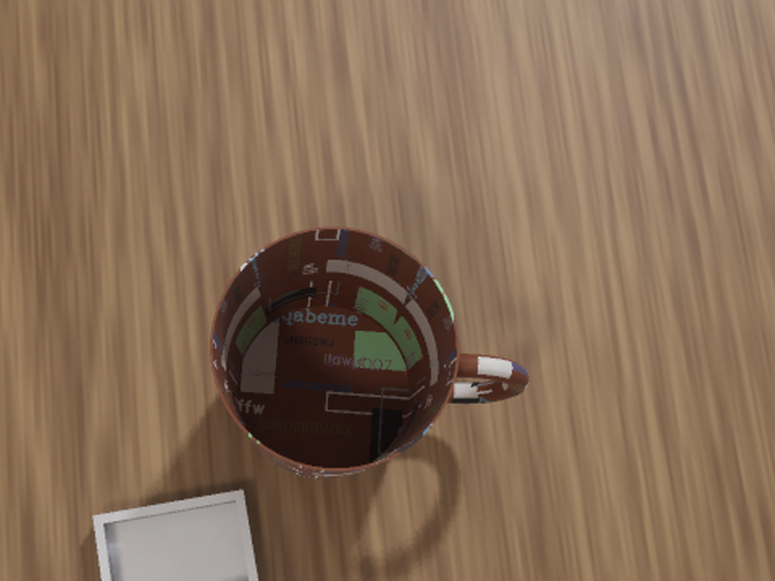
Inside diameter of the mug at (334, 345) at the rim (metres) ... 0.10
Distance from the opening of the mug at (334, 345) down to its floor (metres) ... 0.10
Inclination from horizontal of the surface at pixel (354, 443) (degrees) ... 0
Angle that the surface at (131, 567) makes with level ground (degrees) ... 0
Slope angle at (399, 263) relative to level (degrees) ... 87
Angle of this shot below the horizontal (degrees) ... 75
